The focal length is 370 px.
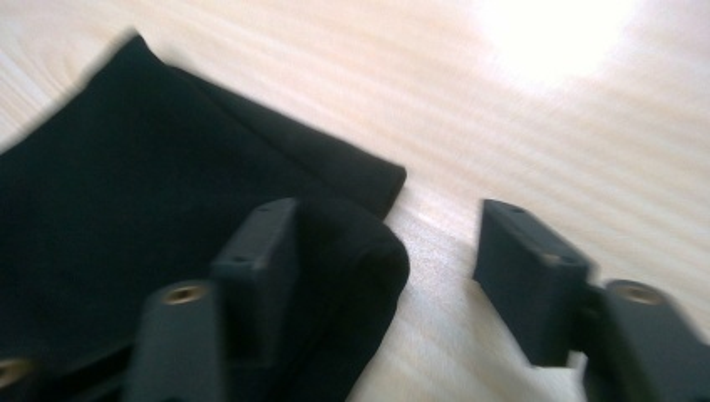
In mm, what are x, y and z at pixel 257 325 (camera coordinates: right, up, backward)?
(-19, -24, -69)

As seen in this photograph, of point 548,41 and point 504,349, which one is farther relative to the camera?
point 548,41

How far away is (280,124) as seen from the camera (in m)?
0.147

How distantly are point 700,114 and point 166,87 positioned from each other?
0.716ft

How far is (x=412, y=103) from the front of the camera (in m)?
0.153

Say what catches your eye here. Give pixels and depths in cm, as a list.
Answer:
- cloth [126,218]: 13.6 cm

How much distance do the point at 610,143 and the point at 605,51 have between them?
46 millimetres

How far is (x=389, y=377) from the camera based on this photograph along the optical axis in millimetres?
111

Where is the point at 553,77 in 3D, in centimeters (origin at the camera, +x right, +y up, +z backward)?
(8.2, 5.0, -14.9)

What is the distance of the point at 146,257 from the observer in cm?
12.5

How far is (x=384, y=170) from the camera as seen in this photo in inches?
5.08

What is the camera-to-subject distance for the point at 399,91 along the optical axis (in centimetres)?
15.6

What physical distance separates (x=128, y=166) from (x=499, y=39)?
170 millimetres

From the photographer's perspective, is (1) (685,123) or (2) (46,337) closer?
(2) (46,337)

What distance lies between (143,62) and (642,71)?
0.722ft

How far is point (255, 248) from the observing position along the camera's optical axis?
74 millimetres

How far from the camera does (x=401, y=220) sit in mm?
133

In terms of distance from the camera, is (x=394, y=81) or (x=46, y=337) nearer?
(x=46, y=337)
